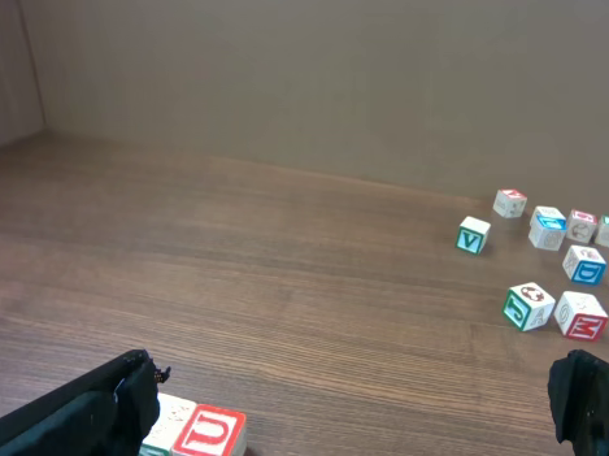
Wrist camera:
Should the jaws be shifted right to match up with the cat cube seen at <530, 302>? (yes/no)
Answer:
Yes
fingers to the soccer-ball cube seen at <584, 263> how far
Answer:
That's about 43.2 cm.
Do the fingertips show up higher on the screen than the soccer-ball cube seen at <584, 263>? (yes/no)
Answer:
No.
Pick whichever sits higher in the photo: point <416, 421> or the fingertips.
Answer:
In the photo, the fingertips appear higher than point <416, 421>.
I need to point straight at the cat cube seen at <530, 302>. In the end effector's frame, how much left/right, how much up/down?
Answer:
Go 14.9 cm to the right and 15.4 cm down.
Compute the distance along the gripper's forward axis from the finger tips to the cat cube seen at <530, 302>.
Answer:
23.3 cm in the pointing direction.
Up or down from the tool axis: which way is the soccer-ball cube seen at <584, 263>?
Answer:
You'd move down.
